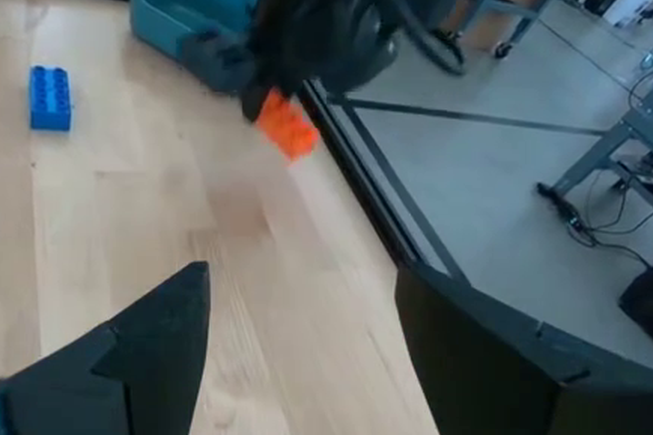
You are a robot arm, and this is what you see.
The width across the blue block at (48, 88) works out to 3 cm.
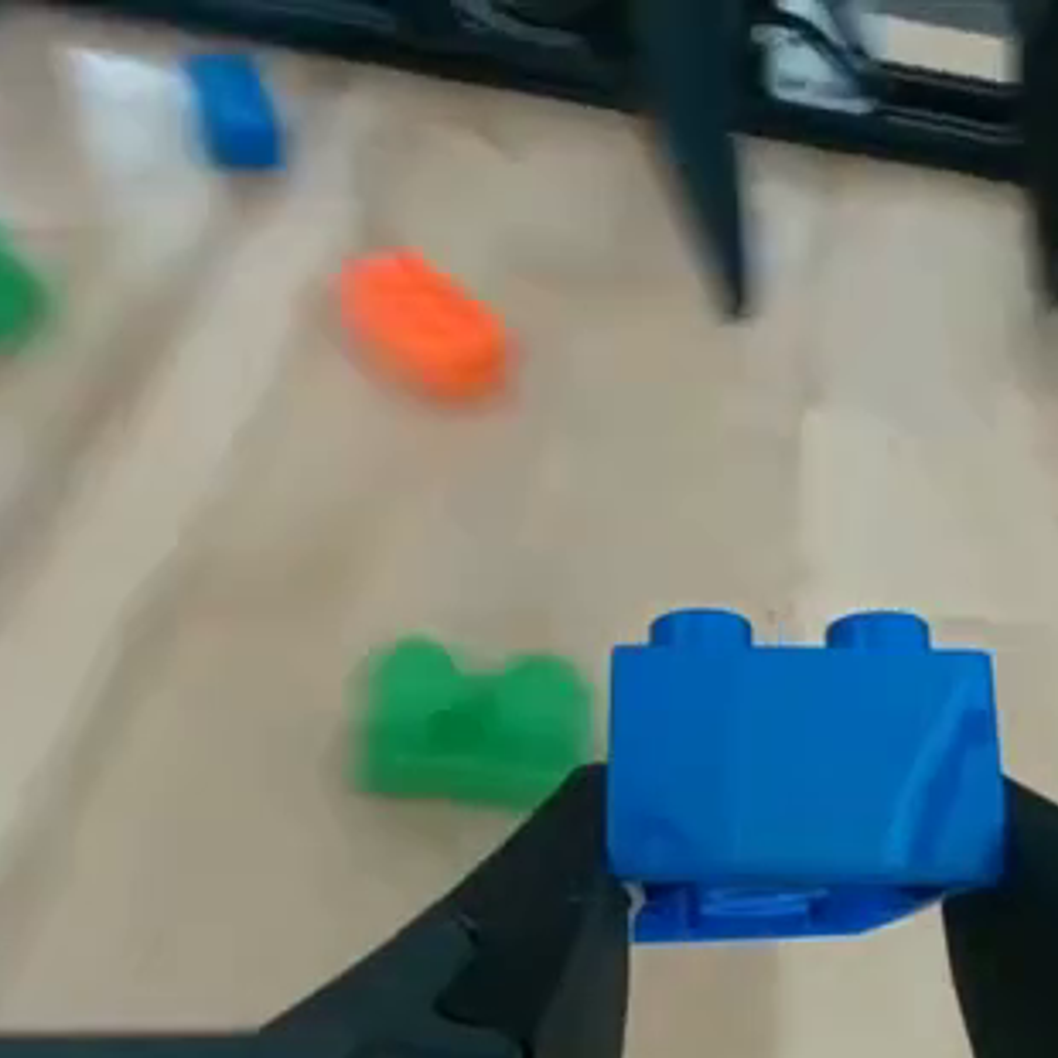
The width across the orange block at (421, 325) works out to 4 cm.
